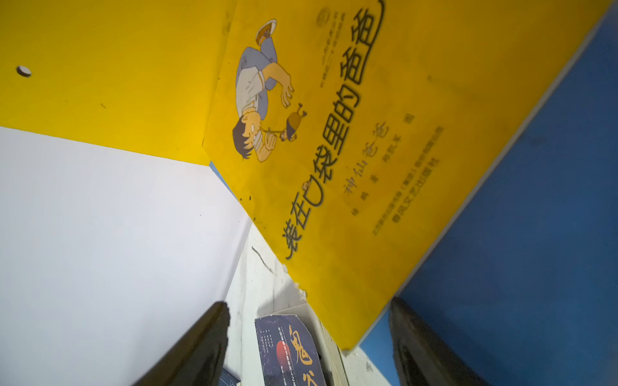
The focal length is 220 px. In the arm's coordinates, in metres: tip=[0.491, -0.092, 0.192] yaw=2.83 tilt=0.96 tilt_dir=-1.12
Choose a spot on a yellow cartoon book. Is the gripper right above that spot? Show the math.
Yellow cartoon book: pixel (374, 102)
Where the gripper would land: (325, 302)
Gap right in the image ≈ 0.032 m
Gap up in the image ≈ 0.084 m
Image right, in the arm's axes = (cos(yaw), sin(yaw)) = (cos(2.83), sin(2.83)) = (-0.952, 0.307)
Image up, in the arm's axes = (-sin(yaw), cos(yaw)) = (-0.307, -0.952)
Move = gap right · image right + gap up · image up = 0.032 · (-0.952, 0.307) + 0.084 · (-0.307, -0.952) = (-0.056, -0.070) m
Target = tip + move = (0.491, -0.092) + (-0.056, -0.070) = (0.435, -0.162) m
Distance to move = √((-0.056)² + (-0.070)²) = 0.090 m
Lined up (within 0.02 m)? 0.090 ≥ 0.02, so no
